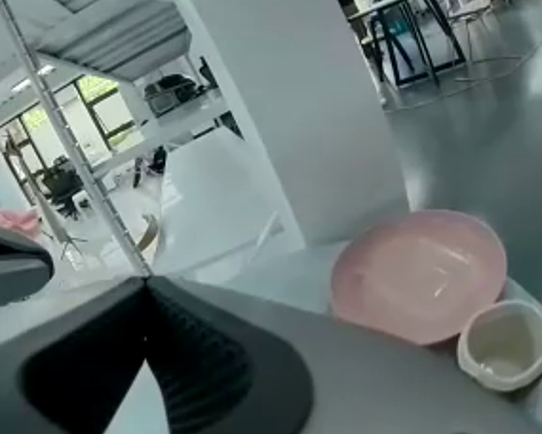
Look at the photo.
is point (194, 155) closer than 400 cm to the camera
Answer: Yes.
When you look at this photo, can you tell me which of the two, point (177, 155) or point (288, 138), is positioned farther away from the camera that took it?
Answer: Point (177, 155) is the farther one.
Point (160, 242) — depth?
Answer: Point (160, 242) sits about 116.1 cm away.
